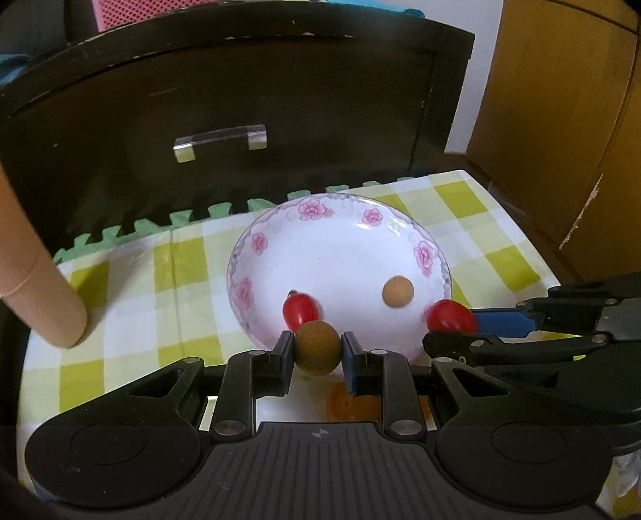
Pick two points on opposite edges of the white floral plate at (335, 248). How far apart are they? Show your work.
Actual size ≈ 18.5 cm
Edges: (228, 266), (450, 281)
Apparent size = √((450 - 228)² + (281 - 266)²) = 223 px
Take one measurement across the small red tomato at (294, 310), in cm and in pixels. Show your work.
Actual size ≈ 2.6 cm
Edges: (283, 317), (314, 300)
Apparent size = √((314 - 283)² + (317 - 300)²) = 35 px
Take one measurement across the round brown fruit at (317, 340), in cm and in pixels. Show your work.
Actual size ≈ 2.8 cm
Edges: (317, 320), (317, 375)
Apparent size = 375 - 320 = 55 px
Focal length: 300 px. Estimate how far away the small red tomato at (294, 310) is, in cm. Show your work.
Depth = focal length × actual size / apparent size = 300 × 2.6 / 35 = 22.3 cm
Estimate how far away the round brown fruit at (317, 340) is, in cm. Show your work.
Depth = focal length × actual size / apparent size = 300 × 2.8 / 55 = 15.3 cm
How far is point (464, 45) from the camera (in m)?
0.235
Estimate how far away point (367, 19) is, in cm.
20.5
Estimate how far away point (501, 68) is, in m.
0.598
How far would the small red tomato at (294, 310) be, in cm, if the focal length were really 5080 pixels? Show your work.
Depth = focal length × actual size / apparent size = 5080 × 2.6 / 35 = 377.4 cm
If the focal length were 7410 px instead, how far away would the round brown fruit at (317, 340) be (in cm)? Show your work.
Depth = focal length × actual size / apparent size = 7410 × 2.8 / 55 = 377.2 cm
